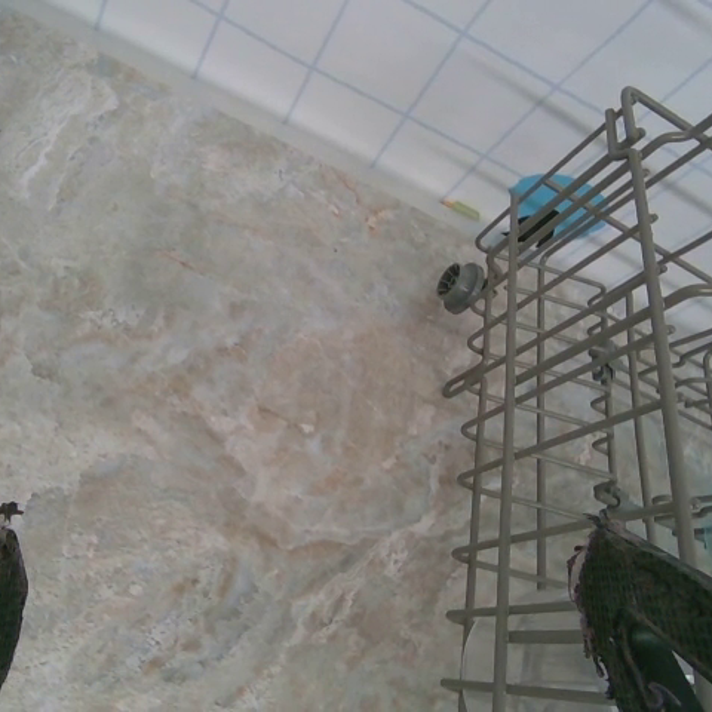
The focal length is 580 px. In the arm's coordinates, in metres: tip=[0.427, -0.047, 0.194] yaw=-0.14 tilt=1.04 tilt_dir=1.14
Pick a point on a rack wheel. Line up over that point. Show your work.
Rack wheel: at (462, 285)
Spot straight below the gripper: (116, 627)
Offset right in the picture ≈ 0.186 m
Offset up in the picture ≈ 0.204 m
Picture right, in the arm's axes = (cos(yaw), sin(yaw)) = (cos(-0.14), sin(-0.14)) = (0.990, -0.140)
Picture up, in the arm's axes = (-sin(yaw), cos(yaw)) = (0.140, 0.990)
Move = offset right * picture right + offset up * picture up = 0.186 * (0.990, -0.140) + 0.204 * (0.140, 0.990) = (0.213, 0.176) m
New position = tip + move = (0.427, -0.047) + (0.213, 0.176) = (0.640, 0.129) m
Distance to move = sqrt(0.213^2 + 0.176^2) = 0.276 m
Lined up before the move (within 0.02 m)? 0.276 >= 0.02, so no
